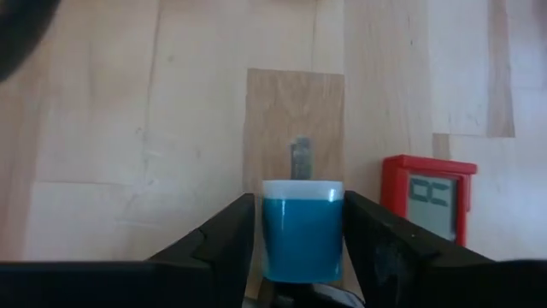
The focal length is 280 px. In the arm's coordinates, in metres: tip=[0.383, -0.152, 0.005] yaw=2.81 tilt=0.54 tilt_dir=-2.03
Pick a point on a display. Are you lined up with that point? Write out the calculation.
Display: at (429, 204)
Where the gripper would land: (301, 205)
Offset right in the image ≈ 0.055 m
Offset up in the image ≈ 0.001 m
Image right, in the arm's axes = (cos(yaw), sin(yaw)) = (cos(2.81), sin(2.81)) = (-0.946, 0.326)
Image up, in the arm's axes = (-sin(yaw), cos(yaw)) = (-0.326, -0.946)
Move = offset right × image right + offset up × image up = 0.055 × (-0.946, 0.326) + 0.001 × (-0.326, -0.946) = (-0.052, 0.017) m
Goal = tip + move = (0.383, -0.152) + (-0.052, 0.017) = (0.331, -0.135) m
Distance to move = √((-0.052)² + 0.017²) = 0.055 m
Lined up (within 0.02 m)? 0.055 ≥ 0.02, so no
